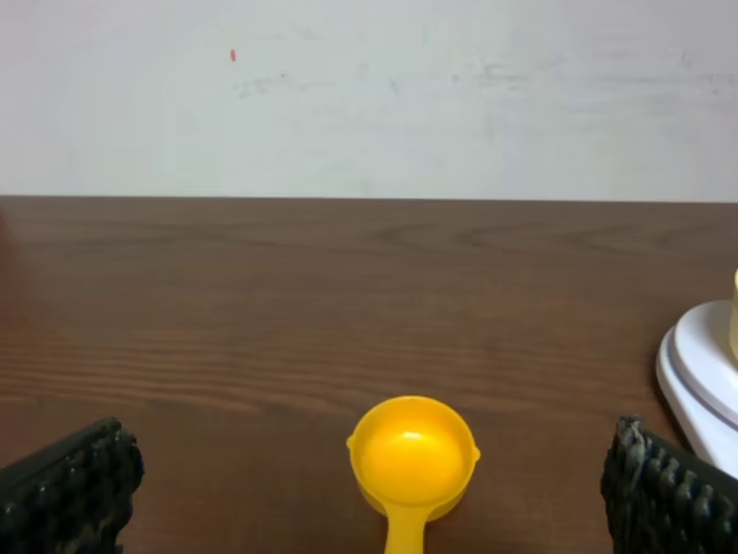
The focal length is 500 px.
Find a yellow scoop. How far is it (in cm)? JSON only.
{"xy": [409, 443], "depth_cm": 28.9}
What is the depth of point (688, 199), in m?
0.590
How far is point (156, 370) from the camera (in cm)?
35.5
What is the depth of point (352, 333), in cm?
38.8
